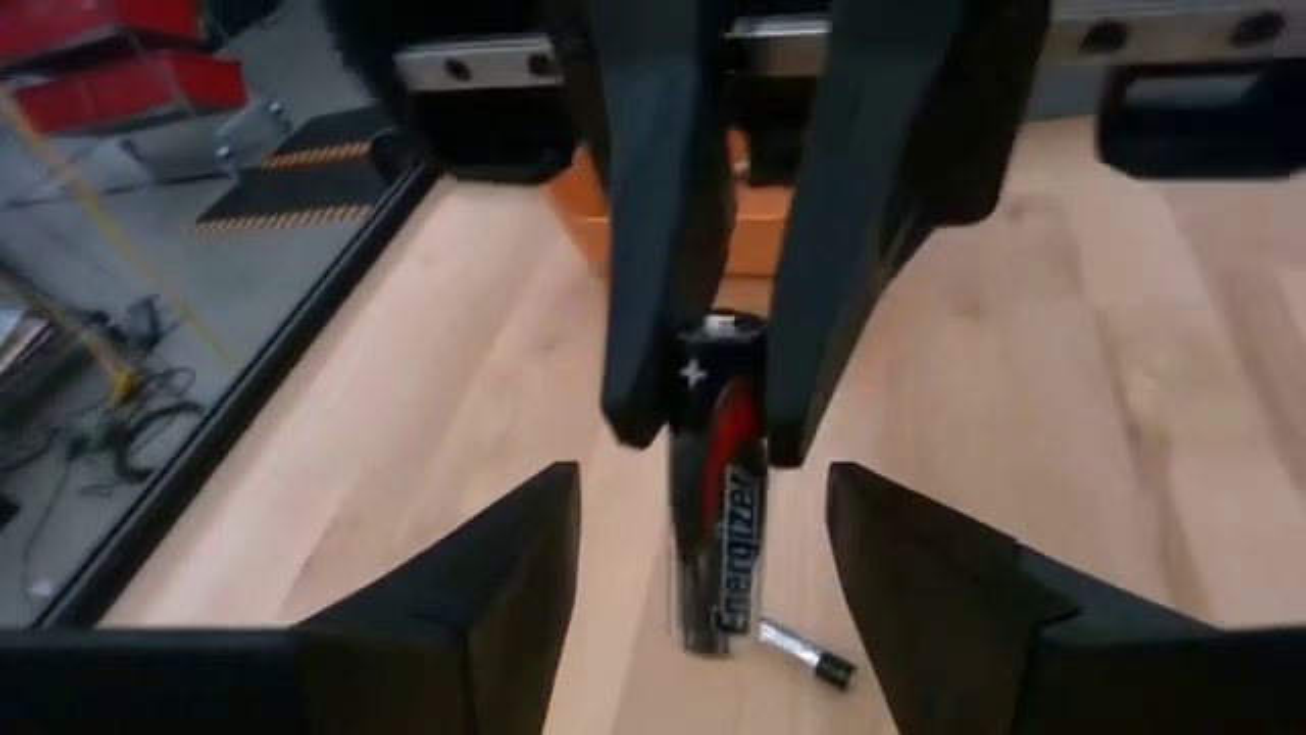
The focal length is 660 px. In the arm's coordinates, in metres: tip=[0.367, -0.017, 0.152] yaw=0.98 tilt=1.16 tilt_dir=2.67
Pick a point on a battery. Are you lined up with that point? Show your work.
Battery: at (717, 501)
Going straight down, the gripper lands at: (719, 489)
Gap right in the picture ≈ 0.002 m
Gap up in the picture ≈ -0.010 m
Picture right, in the arm's axes = (cos(yaw), sin(yaw)) = (cos(0.98), sin(0.98)) = (0.557, 0.830)
Picture up, in the arm's axes = (-sin(yaw), cos(yaw)) = (-0.830, 0.557)
Move = gap right * picture right + gap up * picture up = 0.002 * (0.557, 0.830) + (-0.010) * (-0.830, 0.557) = (0.009, -0.004) m
Target = tip + move = (0.367, -0.017) + (0.009, -0.004) = (0.376, -0.021) m
Distance to move = sqrt(0.009^2 + (-0.004)^2) = 0.010 m
Lined up (within 0.02 m)? 0.010 < 0.02, so yes
